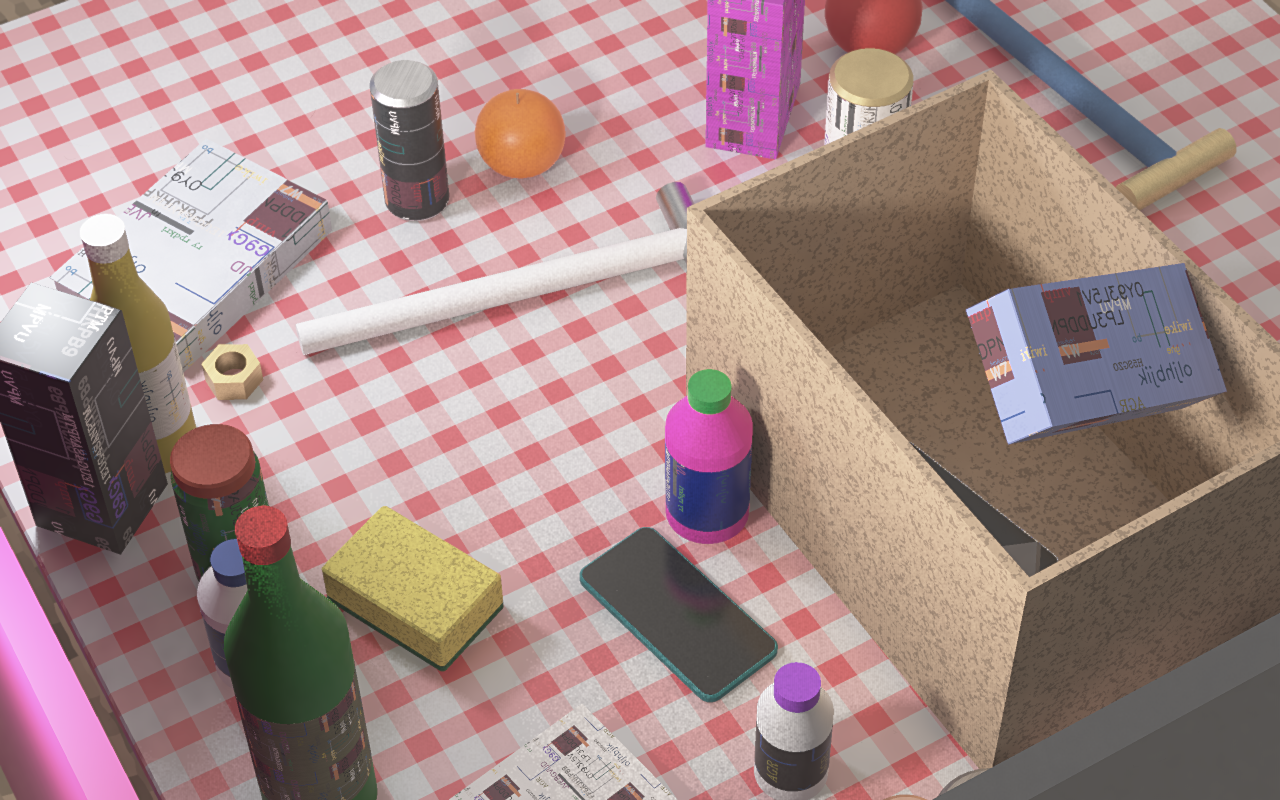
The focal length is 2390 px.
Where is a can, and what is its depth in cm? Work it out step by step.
Pixel: (410, 139)
Edges: (377, 143), (443, 137)
Size in the image = sqrt((443 - 377)^2 + (143 - 137)^2) = 66 px
Actual size: about 5.2 cm
Depth = focal length * actual size / size in the image = 2390 * 5.2 / 66 = 188.3 cm
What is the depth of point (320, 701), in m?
1.451
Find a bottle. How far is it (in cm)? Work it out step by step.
Pixel: (294, 675)
Edges: (228, 669), (350, 646)
Size in the image = sqrt((350 - 228)^2 + (669 - 646)^2) = 124 px
Actual size: about 7.4 cm
Depth = focal length * actual size / size in the image = 2390 * 7.4 / 124 = 142.6 cm
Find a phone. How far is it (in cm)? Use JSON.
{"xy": [678, 614], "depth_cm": 167.9}
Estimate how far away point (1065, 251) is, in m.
1.725
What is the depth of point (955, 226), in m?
1.824
